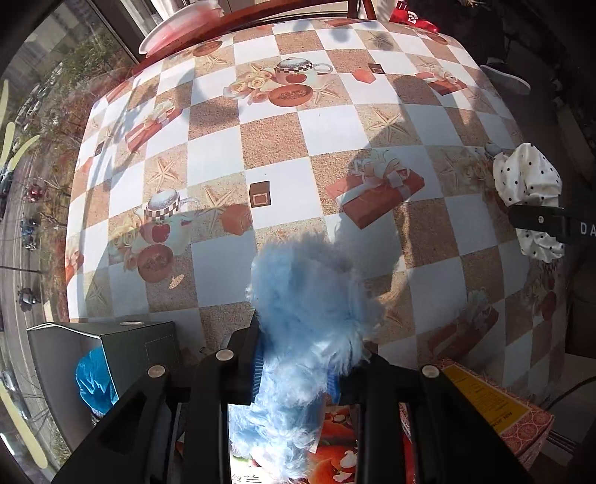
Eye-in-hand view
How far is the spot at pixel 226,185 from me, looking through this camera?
21.5 centimetres.
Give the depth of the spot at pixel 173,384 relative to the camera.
6.3 centimetres.
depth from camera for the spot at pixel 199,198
21.6 centimetres.
